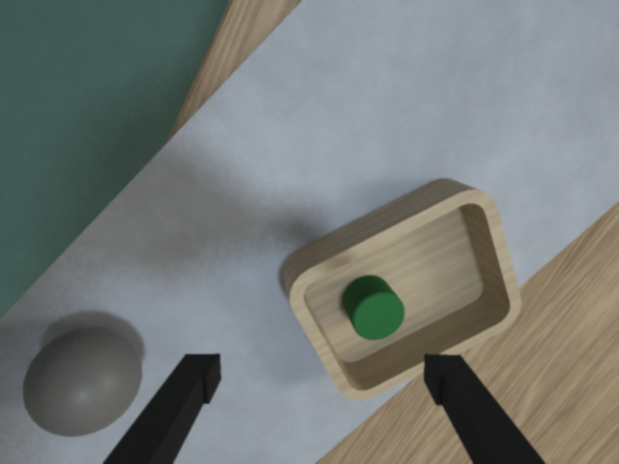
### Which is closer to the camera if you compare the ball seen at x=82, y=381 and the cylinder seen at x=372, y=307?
ball

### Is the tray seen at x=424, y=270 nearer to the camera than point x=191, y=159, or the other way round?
point x=191, y=159

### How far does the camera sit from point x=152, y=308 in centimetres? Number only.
23.3

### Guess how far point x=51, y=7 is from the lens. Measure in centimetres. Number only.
76.8

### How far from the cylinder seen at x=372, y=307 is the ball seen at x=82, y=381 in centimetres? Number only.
15.8

